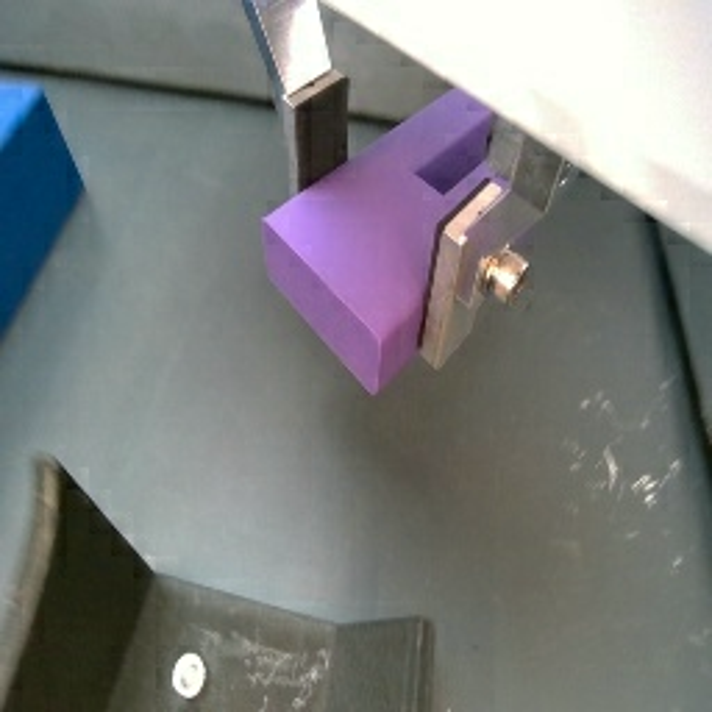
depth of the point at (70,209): 0.266 metres
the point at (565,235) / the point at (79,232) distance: 0.292 metres
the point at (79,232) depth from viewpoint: 0.259 metres
